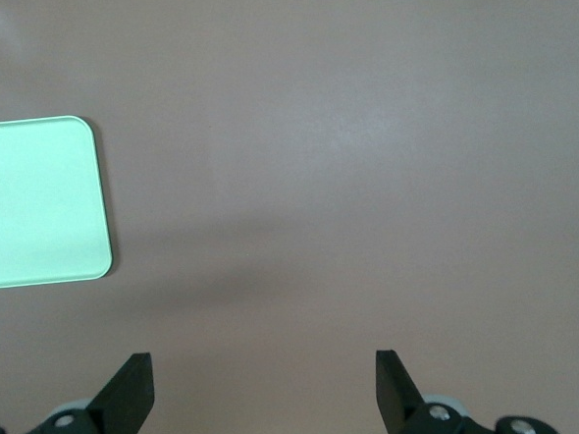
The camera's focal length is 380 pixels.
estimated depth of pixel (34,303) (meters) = 0.641
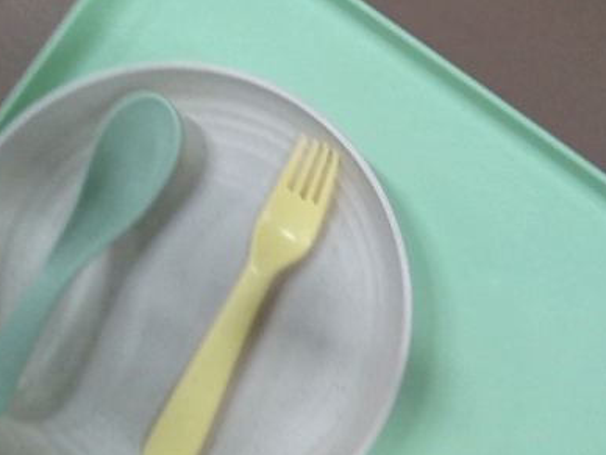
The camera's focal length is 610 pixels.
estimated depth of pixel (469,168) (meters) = 0.257
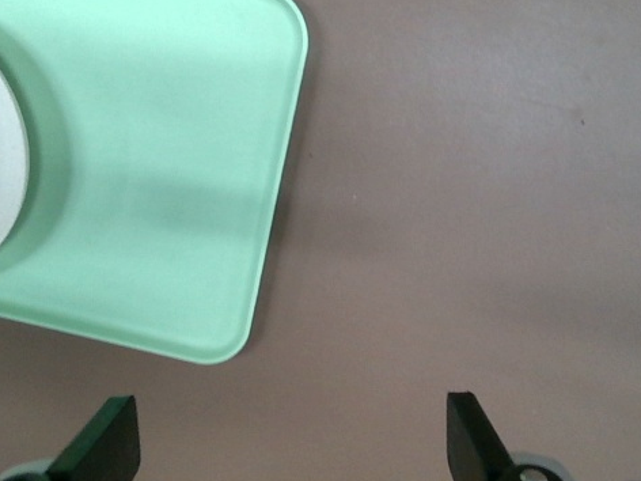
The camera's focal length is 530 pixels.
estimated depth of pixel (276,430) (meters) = 0.418
